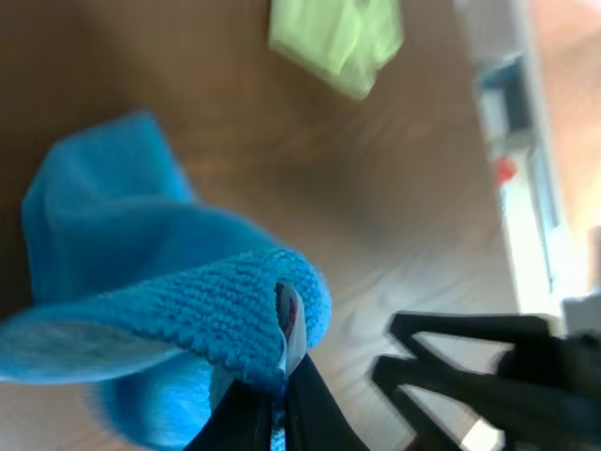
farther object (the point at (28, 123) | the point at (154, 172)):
The point at (154, 172).
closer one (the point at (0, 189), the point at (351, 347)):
The point at (0, 189).
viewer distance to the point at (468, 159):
0.691 m.
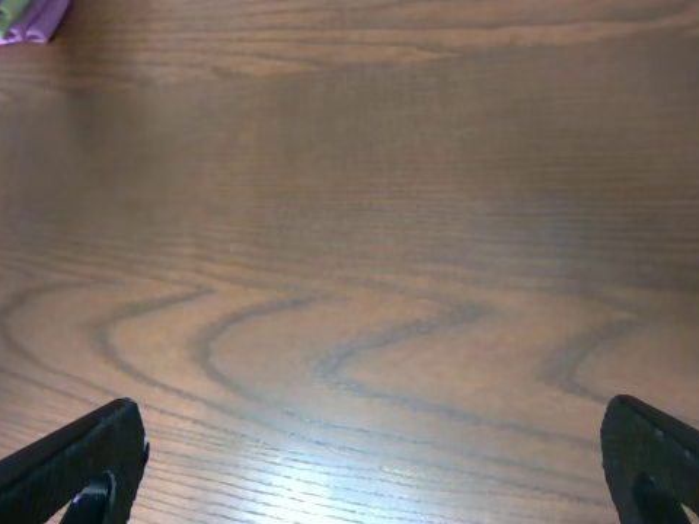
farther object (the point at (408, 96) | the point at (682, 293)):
The point at (408, 96).
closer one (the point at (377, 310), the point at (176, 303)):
The point at (377, 310).
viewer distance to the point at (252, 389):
0.315 m.
